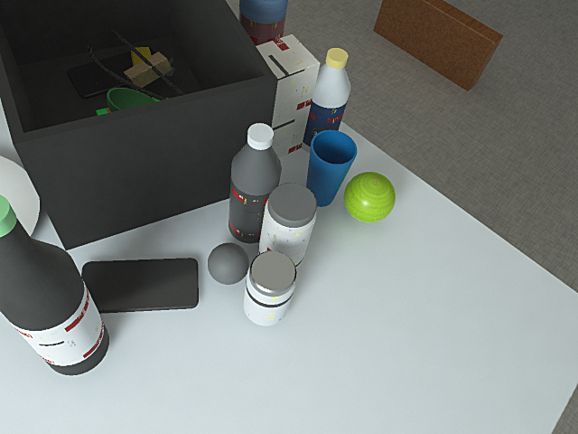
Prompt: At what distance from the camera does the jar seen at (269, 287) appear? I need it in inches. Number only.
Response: 23

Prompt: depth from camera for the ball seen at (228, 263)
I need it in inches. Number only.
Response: 26

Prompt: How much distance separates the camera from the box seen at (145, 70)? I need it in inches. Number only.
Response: 32

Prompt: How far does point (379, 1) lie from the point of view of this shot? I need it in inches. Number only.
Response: 104

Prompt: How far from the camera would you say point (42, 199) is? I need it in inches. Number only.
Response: 23

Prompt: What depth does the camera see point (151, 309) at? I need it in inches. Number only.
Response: 26

